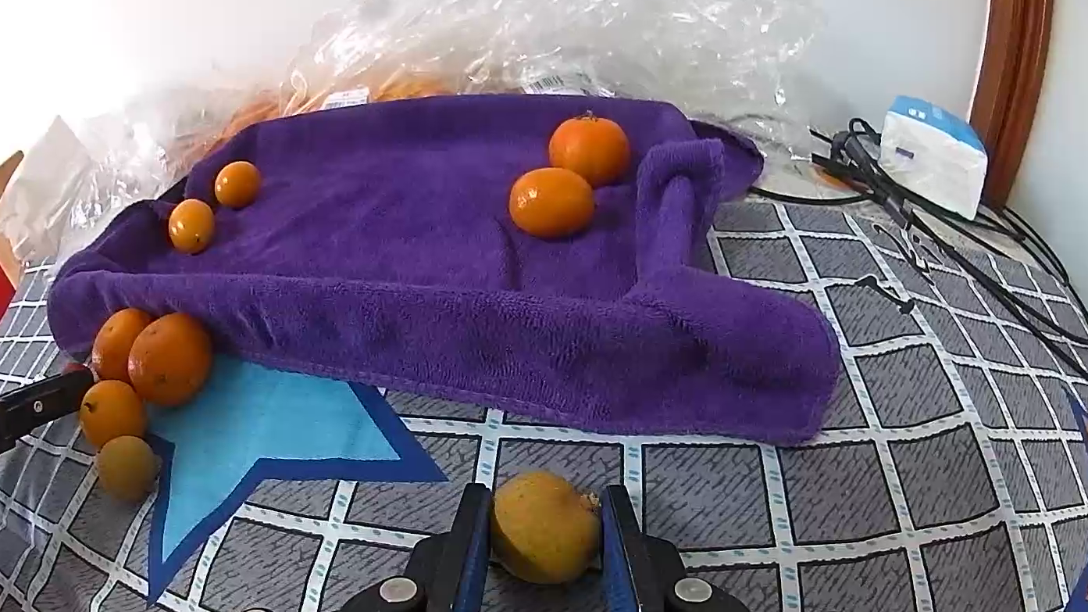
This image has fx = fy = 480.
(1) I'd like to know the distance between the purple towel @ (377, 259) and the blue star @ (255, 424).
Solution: The distance is about 9.2 cm.
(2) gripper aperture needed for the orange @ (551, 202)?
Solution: 3.6 cm, roughly.
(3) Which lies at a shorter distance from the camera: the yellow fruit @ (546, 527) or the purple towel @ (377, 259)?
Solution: It's the yellow fruit.
